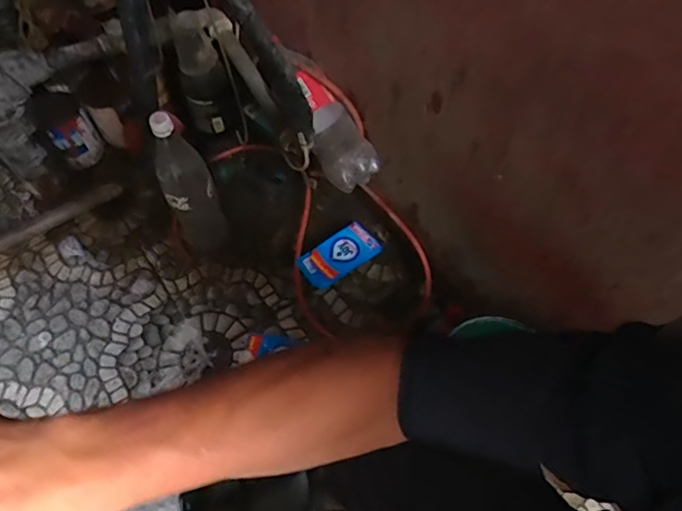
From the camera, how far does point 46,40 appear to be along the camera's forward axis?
37.17 inches

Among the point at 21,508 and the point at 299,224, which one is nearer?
the point at 21,508

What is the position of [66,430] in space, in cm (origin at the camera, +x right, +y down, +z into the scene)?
(-14.0, 9.0, 26.9)

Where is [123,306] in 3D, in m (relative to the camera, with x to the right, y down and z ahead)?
(-0.402, 0.095, 0.976)

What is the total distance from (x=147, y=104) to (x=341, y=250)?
0.415 meters

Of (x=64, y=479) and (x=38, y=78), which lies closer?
(x=64, y=479)

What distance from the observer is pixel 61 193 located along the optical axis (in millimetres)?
1062

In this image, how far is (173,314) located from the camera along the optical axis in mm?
966

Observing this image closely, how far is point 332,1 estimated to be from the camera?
75.8cm

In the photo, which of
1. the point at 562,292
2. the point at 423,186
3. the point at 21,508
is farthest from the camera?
the point at 423,186

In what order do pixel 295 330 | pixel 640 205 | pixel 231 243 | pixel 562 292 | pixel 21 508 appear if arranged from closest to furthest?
pixel 21 508
pixel 640 205
pixel 562 292
pixel 295 330
pixel 231 243

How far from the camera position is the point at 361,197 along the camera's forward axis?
3.410 feet

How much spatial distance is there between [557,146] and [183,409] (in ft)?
1.447

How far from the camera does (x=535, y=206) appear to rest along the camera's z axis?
65.6 cm

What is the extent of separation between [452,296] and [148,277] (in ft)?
1.867

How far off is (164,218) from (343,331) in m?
0.438

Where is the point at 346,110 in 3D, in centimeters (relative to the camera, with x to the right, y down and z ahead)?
(0.8, -24.1, 87.6)

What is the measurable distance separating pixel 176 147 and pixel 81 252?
0.364 metres

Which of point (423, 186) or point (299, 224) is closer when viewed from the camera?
point (423, 186)

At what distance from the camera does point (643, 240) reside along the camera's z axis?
509 mm

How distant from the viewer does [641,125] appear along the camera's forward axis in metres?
0.441

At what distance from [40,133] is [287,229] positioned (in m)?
0.500

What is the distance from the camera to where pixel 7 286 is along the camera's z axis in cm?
99.3
